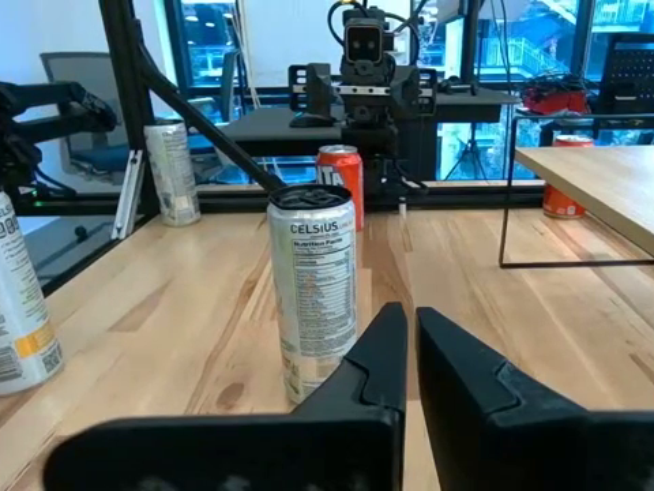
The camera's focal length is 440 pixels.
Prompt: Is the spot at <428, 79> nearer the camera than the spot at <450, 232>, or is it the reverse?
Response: spot at <428, 79>

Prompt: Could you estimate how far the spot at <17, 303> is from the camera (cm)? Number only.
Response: 35.4

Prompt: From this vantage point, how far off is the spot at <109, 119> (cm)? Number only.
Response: 99.8

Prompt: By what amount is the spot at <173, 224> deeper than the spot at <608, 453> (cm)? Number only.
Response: 68.9

